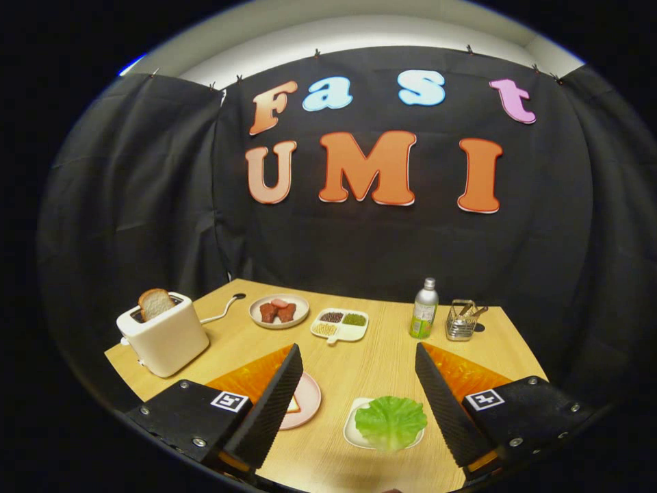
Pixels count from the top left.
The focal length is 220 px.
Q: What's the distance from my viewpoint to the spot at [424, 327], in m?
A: 0.525 metres
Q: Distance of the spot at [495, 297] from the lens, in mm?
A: 672 millimetres
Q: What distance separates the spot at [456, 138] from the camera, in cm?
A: 60.4 centimetres
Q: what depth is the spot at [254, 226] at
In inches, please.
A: 43.7 inches
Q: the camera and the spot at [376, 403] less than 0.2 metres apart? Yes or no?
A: No
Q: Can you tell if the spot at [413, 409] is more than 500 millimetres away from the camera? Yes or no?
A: No
